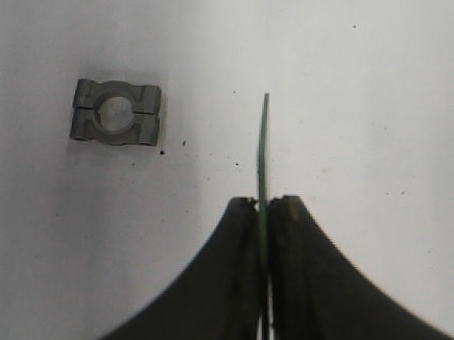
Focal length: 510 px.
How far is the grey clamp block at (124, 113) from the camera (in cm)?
31.6
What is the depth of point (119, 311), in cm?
30.0
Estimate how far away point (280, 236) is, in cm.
10.3
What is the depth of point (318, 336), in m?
0.065
